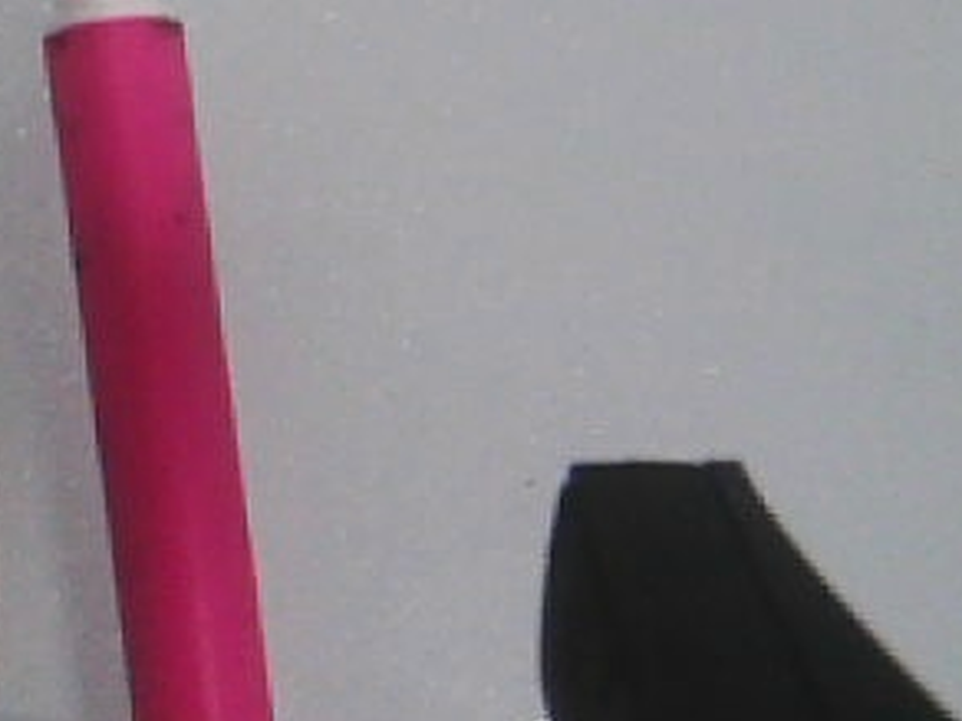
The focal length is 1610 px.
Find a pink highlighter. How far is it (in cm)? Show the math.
Location: (113, 54)
Edges: (110, 525), (244, 507)
Apparent span = sqrt((244 - 110)^2 + (525 - 507)^2) = 135 px
True span ≈ 1.5 cm
Depth = focal length * true span / apparent span = 1610 * 1.5 / 135 = 17.9 cm
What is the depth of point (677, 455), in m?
0.20
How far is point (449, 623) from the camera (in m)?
0.19
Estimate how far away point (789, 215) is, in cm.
20.3
